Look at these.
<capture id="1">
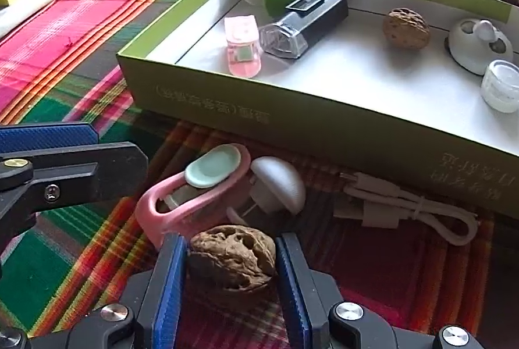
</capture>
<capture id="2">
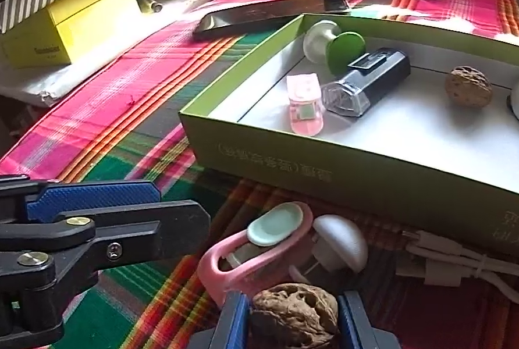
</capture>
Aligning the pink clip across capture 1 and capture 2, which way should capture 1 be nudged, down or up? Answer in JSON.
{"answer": "down"}

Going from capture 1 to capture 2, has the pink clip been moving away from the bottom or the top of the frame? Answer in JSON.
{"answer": "the top"}

